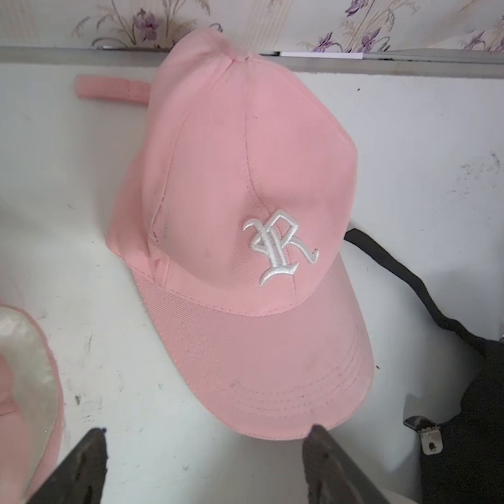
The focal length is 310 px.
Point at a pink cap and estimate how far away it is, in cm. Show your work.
Location: (231, 213)
Endpoints: (107, 244), (347, 226)
Size in pixels = sqrt((347 - 107)^2 + (244 - 226)^2) = 241 px
True size: about 16.3 cm
Depth = focal length * true size / size in pixels = 310 * 16.3 / 241 = 21.0 cm
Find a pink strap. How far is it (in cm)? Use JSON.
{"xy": [92, 87], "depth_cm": 23.9}
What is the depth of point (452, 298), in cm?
30.2
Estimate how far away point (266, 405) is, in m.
0.21
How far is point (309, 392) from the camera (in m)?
0.20
